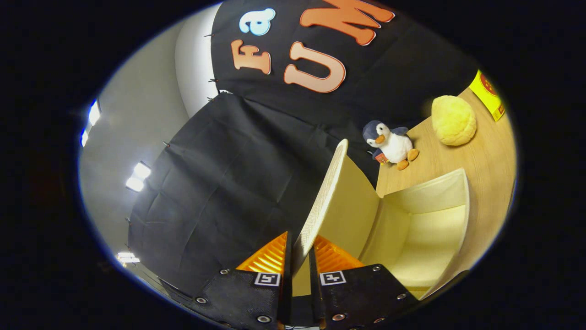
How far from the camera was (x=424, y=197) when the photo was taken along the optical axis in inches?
8.32

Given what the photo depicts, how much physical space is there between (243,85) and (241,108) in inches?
8.49

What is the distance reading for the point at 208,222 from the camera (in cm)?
67.4

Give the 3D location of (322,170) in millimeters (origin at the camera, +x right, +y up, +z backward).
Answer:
(153, 2, -925)

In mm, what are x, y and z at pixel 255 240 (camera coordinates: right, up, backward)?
(-221, -419, -687)

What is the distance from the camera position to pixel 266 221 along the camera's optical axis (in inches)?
29.38

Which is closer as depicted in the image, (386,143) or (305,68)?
(386,143)

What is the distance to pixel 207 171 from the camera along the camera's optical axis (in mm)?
802

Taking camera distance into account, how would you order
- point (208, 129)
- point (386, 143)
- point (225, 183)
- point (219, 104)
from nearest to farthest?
point (386, 143), point (225, 183), point (208, 129), point (219, 104)

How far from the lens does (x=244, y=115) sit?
38.92 inches

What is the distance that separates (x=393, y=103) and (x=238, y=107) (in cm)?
105.4

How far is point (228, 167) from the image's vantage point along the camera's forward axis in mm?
838

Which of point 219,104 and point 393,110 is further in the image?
point 219,104

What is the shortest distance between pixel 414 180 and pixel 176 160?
1296 millimetres

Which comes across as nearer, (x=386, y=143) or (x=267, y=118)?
(x=386, y=143)

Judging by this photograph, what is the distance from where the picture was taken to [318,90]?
2.299ft

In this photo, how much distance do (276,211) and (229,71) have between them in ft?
3.793

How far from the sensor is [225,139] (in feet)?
3.016

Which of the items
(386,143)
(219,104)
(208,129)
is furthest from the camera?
(219,104)

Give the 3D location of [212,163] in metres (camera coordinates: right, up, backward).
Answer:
(-0.527, 0.051, -0.829)

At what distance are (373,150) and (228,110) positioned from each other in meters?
1.141

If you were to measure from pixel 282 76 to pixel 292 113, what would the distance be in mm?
320

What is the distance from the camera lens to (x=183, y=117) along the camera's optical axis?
7.623 feet
